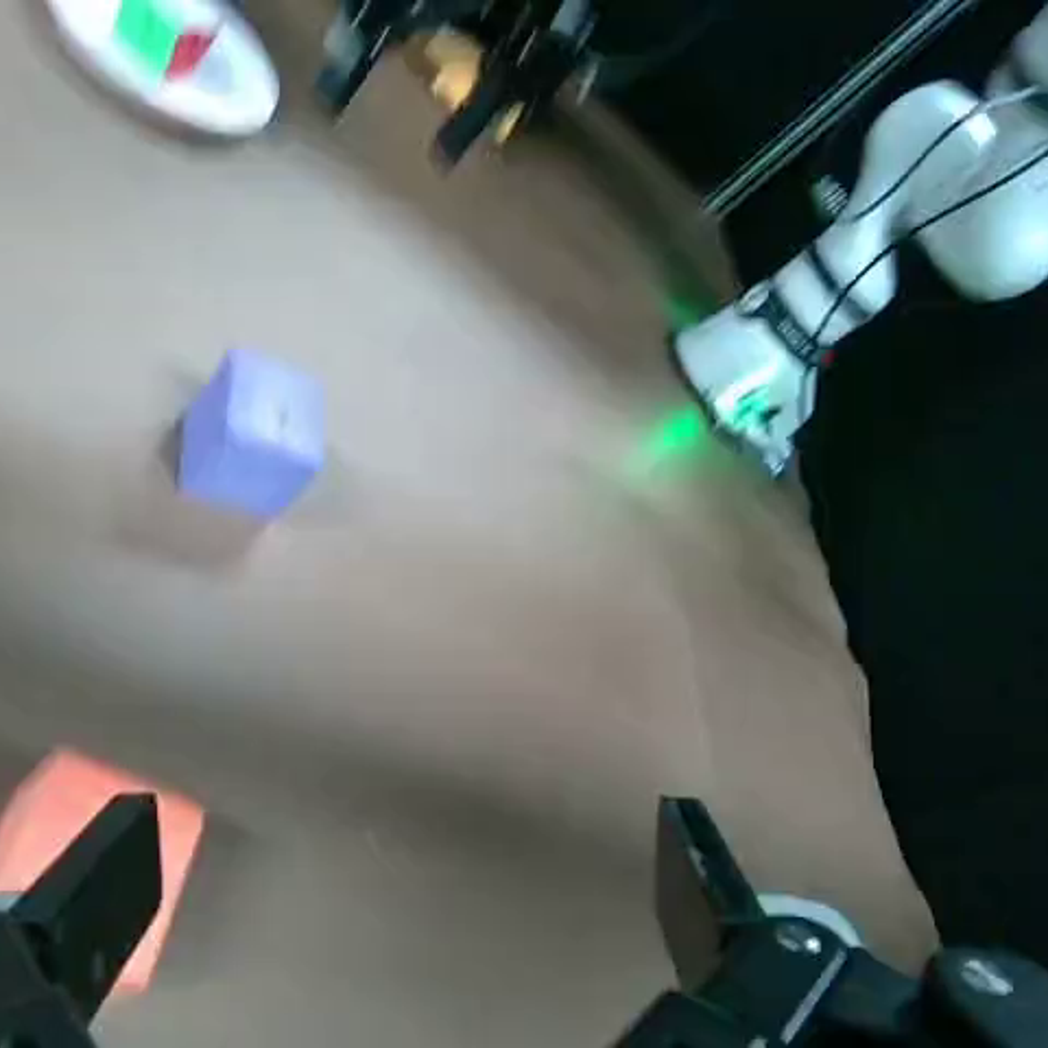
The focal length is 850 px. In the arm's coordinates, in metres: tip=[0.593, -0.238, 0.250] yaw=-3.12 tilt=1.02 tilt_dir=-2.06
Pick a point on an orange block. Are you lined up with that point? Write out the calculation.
Orange block: pixel (57, 804)
Spot straight below the gripper: (18, 1021)
Gap right in the image ≈ -0.023 m (measured in the arm's xy plane; from this camera angle, the point appears right of the landing spot)
Gap up in the image ≈ 0.058 m
Image right, in the arm's axes = (cos(yaw), sin(yaw)) = (cos(-3.12), sin(-3.12)) = (-1.000, -0.022)
Image up, in the arm's axes = (-sin(yaw), cos(yaw)) = (0.022, -1.000)
Move = gap right × image right + gap up × image up = -0.023 × (-1.000, -0.022) + 0.058 × (0.022, -1.000) = (0.024, -0.057) m
Goal = tip + move = (0.593, -0.238) + (0.024, -0.057) = (0.617, -0.295) m
Distance to move = √(0.024² + (-0.057)²) = 0.062 m
Lined up (within 0.02 m)? 0.062 ≥ 0.02, so no
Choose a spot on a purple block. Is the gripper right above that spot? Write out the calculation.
Purple block: pixel (254, 433)
Spot straight below the gripper: (18, 1021)
Gap right in the image ≈ 0.013 m
Gap up in the image ≈ 0.269 m
Image right, in the arm's axes = (cos(yaw), sin(yaw)) = (cos(-3.12), sin(-3.12)) = (-1.000, -0.022)
Image up, in the arm's axes = (-sin(yaw), cos(yaw)) = (0.022, -1.000)
Move = gap right × image right + gap up × image up = 0.013 × (-1.000, -0.022) + 0.269 × (0.022, -1.000) = (-0.007, -0.269) m
Goal = tip + move = (0.593, -0.238) + (-0.007, -0.269) = (0.586, -0.507) m
Distance to move = √((-0.007)² + (-0.269)²) = 0.269 m
Lined up (within 0.02 m)? 0.269 ≥ 0.02, so no
